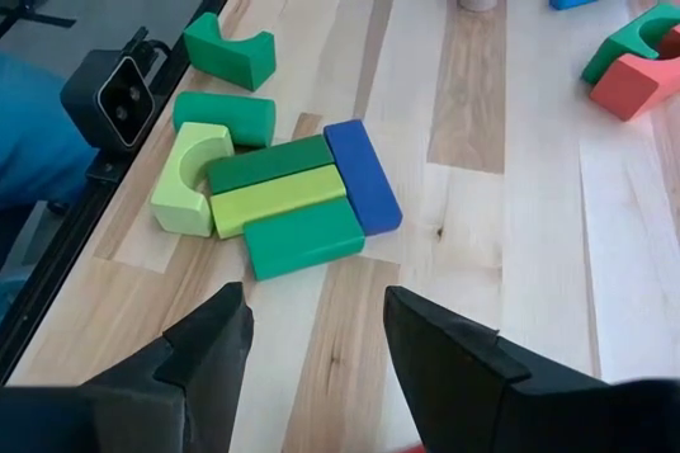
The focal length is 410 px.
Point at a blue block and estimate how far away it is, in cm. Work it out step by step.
Position in the image: (371, 196)
Endpoints: (345, 184), (381, 168)
Apparent span = √((381 - 345)² + (184 - 168)²) = 39 px
True span ≈ 2.3 cm
Depth = focal length × true span / apparent span = 410 × 2.3 / 39 = 24.2 cm
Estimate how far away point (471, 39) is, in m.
0.311
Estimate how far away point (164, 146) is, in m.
0.276
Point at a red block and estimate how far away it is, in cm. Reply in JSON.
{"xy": [638, 83], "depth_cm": 24.4}
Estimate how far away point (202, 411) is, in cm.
6.6
